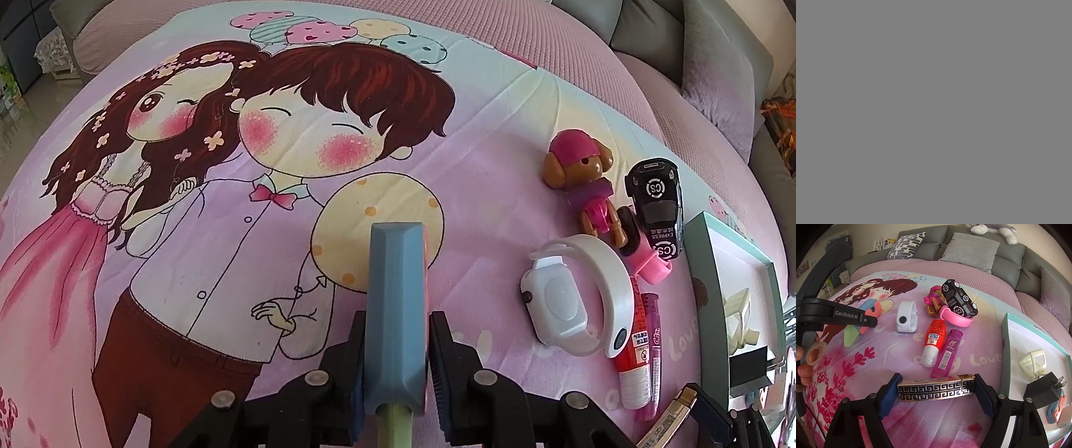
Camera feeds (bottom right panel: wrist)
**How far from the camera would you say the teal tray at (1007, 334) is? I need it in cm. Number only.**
13.5

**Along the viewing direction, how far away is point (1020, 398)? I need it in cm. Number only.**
9.7

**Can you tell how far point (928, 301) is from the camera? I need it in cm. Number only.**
16.6

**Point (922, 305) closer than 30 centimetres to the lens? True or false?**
true

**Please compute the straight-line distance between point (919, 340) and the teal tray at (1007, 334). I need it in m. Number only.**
0.135

